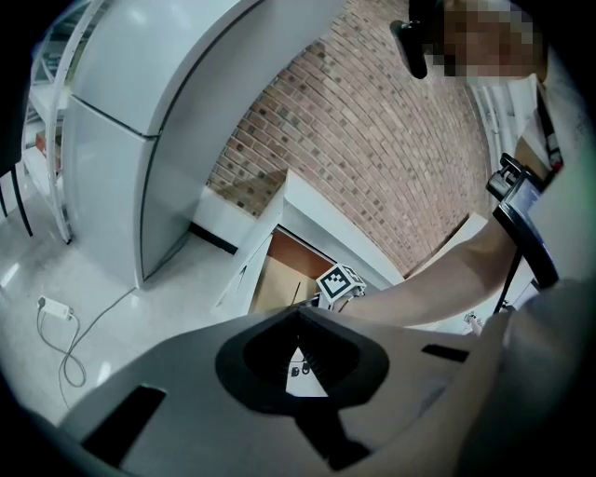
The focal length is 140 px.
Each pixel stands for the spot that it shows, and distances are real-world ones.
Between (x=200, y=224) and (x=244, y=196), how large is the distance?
382mm

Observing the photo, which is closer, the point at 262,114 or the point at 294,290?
the point at 294,290

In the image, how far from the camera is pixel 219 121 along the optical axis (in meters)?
0.402

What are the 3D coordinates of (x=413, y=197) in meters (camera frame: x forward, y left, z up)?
(0.941, -0.950, 0.340)

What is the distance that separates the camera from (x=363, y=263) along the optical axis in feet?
1.332

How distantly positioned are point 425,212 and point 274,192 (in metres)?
1.332

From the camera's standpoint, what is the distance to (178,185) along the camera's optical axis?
1.429 feet

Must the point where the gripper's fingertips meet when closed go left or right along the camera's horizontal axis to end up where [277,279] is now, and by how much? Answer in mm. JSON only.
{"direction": "left", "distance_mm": 80}

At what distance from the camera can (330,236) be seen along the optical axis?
0.340 m

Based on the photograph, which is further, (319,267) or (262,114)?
(262,114)

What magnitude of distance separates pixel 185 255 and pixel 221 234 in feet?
0.915

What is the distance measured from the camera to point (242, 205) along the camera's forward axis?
884mm

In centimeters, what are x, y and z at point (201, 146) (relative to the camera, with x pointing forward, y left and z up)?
(42.1, 37.4, 35.8)

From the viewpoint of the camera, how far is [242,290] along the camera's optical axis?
0.323 meters

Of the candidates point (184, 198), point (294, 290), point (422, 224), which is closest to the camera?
point (294, 290)

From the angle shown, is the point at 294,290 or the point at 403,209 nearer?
the point at 294,290

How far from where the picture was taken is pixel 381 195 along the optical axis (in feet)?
3.013

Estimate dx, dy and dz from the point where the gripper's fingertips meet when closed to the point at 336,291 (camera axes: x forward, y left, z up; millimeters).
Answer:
(159, -69, -52)

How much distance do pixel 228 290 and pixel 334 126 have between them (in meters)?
0.986

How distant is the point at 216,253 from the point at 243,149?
716 millimetres

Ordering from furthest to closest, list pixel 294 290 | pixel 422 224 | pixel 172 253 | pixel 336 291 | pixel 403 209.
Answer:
pixel 422 224 > pixel 403 209 > pixel 172 253 > pixel 294 290 > pixel 336 291

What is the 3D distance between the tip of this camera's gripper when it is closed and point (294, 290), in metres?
0.396

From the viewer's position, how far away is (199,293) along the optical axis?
2.195 ft

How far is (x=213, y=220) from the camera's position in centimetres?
87.0

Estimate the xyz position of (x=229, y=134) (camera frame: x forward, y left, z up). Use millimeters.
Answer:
(573, 349, 531)

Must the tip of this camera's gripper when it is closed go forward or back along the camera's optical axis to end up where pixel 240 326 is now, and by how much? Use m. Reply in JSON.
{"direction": "back", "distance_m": 0.044}

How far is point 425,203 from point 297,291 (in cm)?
131.9
